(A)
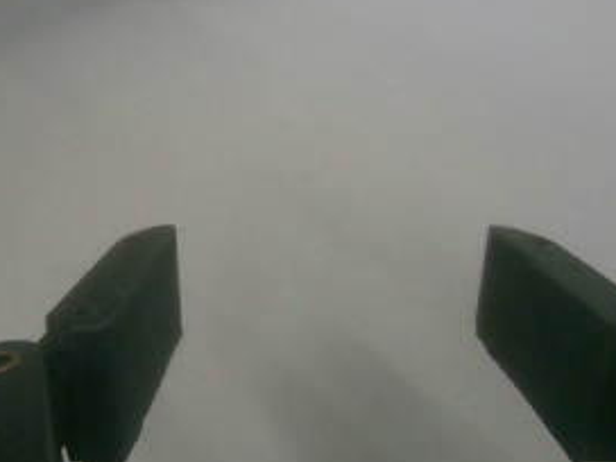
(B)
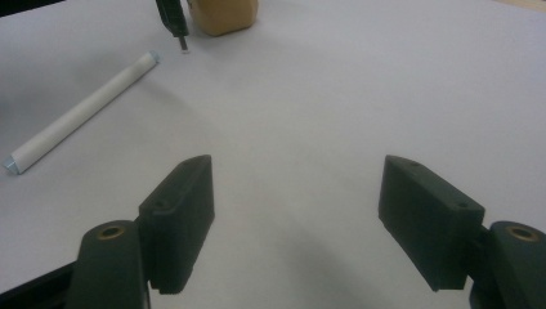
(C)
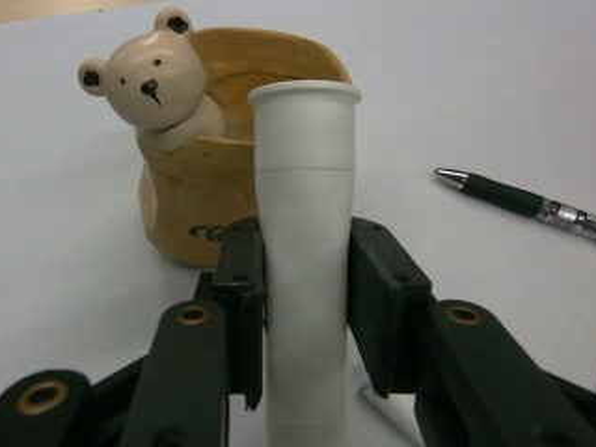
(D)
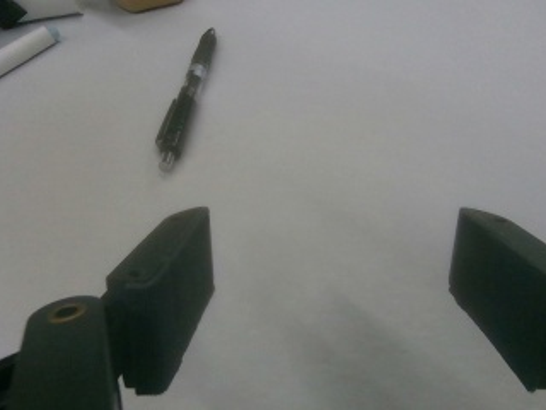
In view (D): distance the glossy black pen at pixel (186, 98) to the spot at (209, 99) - 16 mm
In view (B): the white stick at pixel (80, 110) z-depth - 209 mm
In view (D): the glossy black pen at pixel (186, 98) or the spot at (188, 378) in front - the spot at (188, 378)
